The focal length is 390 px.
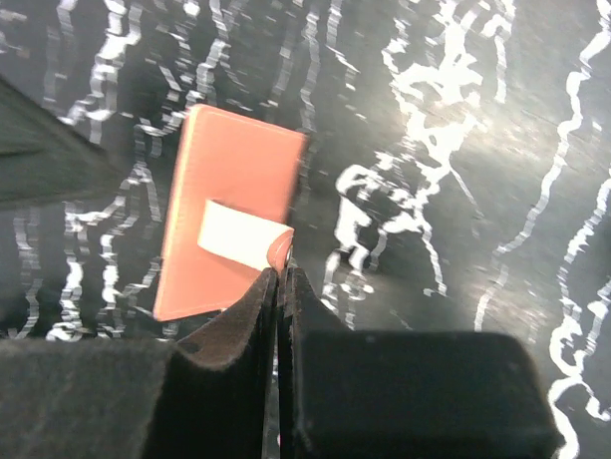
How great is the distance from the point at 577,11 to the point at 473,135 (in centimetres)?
7.3

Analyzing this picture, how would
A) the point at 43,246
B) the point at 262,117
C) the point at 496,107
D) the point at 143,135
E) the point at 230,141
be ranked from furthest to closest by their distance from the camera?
1. the point at 43,246
2. the point at 143,135
3. the point at 262,117
4. the point at 496,107
5. the point at 230,141

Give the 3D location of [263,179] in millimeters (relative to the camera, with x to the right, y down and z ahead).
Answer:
(-23, -27, 212)

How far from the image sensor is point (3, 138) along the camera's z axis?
0.154m

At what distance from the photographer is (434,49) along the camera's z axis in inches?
8.33

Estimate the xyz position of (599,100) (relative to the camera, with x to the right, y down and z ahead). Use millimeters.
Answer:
(147, -65, 196)

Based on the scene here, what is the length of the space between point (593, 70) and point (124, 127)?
279 mm

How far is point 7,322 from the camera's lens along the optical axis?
1.074 feet

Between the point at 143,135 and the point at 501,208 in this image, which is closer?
the point at 501,208

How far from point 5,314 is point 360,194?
0.316m

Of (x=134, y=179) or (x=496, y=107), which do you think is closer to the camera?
(x=496, y=107)

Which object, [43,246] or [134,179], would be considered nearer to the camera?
[134,179]

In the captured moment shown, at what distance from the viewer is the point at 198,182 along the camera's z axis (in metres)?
0.178

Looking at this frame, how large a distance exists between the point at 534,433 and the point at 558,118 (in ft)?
0.715

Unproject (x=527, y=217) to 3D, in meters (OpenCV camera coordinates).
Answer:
(0.120, -0.007, 0.212)

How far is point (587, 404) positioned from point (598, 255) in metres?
0.084

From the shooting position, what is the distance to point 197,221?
0.183 metres

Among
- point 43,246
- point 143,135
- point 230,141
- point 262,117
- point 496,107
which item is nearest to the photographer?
point 230,141

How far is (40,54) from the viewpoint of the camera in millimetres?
278

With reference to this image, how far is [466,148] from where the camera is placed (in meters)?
0.215

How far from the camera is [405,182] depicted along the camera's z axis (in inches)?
8.89

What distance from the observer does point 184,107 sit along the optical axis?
254 millimetres

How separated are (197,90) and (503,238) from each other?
20.5 centimetres
